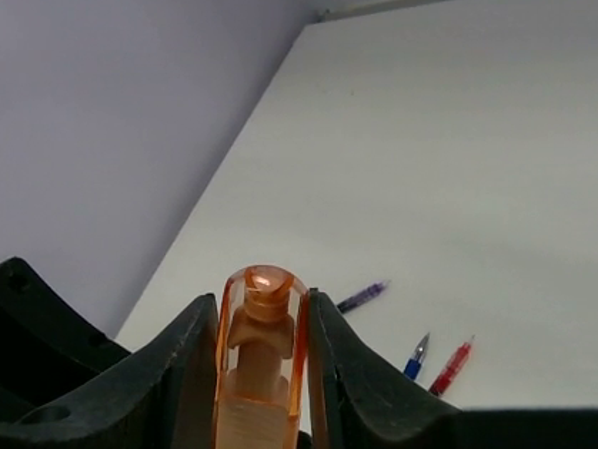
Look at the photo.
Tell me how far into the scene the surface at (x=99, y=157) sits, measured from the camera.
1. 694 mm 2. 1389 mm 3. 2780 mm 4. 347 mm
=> 1.
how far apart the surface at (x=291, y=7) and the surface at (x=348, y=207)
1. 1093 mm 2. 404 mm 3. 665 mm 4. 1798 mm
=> 2.
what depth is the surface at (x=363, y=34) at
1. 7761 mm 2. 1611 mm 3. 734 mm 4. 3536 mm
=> 3.
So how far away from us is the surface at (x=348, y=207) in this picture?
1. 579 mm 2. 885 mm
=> 1.
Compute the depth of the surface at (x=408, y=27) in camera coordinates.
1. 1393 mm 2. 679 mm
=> 2.
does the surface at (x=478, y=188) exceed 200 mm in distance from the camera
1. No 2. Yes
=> 2.
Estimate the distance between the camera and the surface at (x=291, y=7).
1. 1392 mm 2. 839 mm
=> 2.
